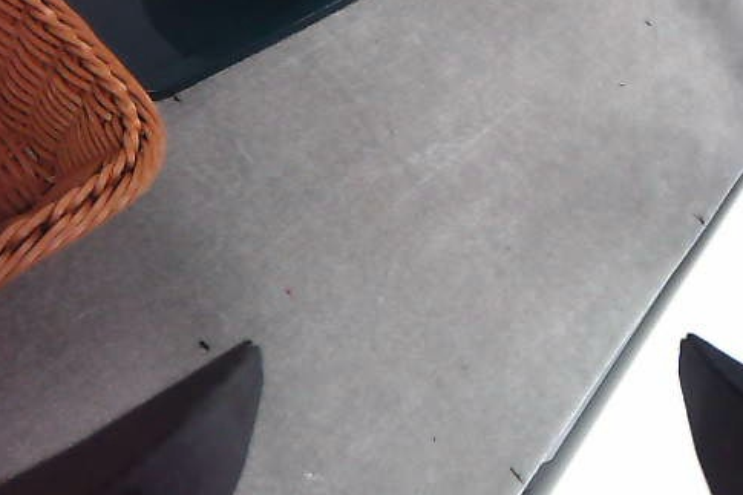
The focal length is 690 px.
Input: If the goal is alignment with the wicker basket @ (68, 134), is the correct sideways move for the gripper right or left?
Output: left
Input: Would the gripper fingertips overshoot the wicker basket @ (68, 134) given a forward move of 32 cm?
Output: yes
